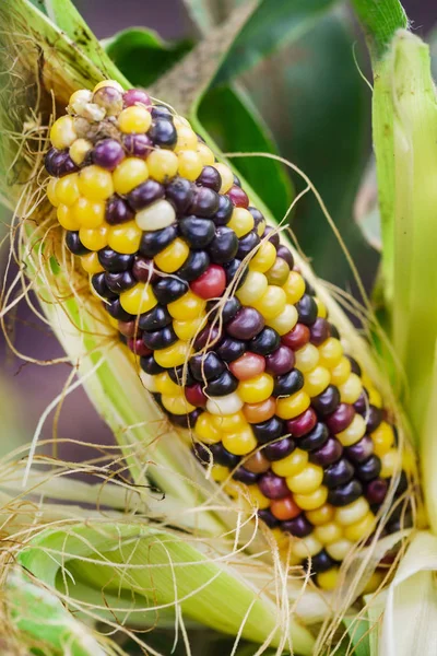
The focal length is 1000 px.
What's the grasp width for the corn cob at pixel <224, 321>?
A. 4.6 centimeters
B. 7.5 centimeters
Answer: A.
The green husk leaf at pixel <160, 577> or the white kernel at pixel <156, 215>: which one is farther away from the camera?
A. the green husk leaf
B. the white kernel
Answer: A.
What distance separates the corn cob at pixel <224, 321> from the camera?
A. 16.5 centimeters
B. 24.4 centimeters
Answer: B.
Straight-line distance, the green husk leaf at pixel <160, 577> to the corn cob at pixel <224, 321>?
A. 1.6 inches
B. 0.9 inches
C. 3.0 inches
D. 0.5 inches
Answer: C.
